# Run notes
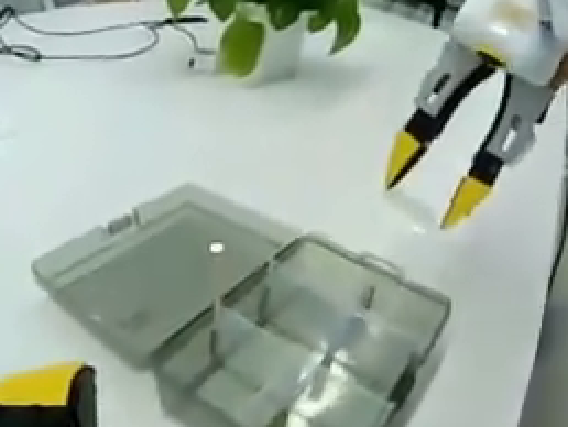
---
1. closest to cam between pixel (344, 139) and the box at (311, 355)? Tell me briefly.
The box at (311, 355), by the look of it.
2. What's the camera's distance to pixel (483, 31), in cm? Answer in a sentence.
The depth is 24.2 cm.
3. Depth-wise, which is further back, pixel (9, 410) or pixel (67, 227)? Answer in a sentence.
The more distant is pixel (67, 227).
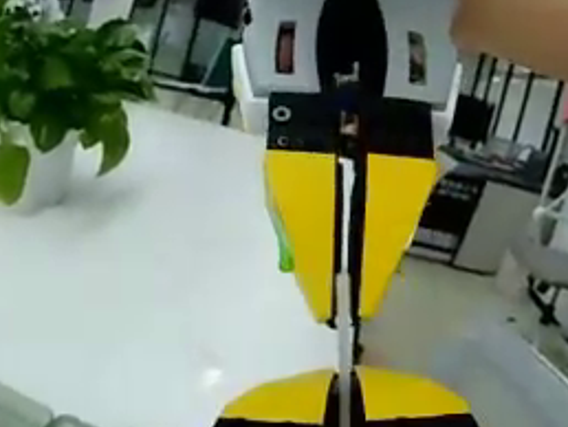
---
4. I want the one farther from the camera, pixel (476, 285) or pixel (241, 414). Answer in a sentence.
Pixel (476, 285) sits farther back.
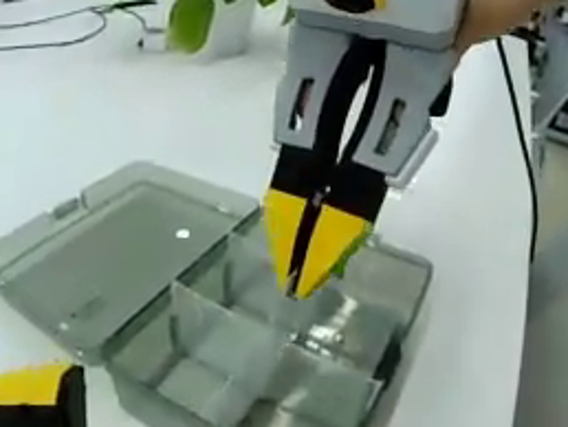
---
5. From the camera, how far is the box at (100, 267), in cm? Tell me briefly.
Maybe 26.2 cm.
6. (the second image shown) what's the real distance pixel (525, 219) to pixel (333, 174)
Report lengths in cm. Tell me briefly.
Best guess: 292.3 cm.
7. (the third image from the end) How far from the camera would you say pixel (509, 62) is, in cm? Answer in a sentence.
It's 24.7 cm away.
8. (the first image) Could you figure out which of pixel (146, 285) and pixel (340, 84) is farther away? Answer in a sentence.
Pixel (340, 84) is more distant.
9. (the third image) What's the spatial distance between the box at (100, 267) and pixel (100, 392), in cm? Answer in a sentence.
I'd say 7.6 cm.
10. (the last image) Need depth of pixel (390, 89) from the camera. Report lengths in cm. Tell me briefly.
Approximately 19.8 cm.
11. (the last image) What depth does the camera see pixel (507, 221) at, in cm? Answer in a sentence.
It's 41.0 cm away.
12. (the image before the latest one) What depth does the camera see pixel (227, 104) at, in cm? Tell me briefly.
Depth: 211.8 cm.
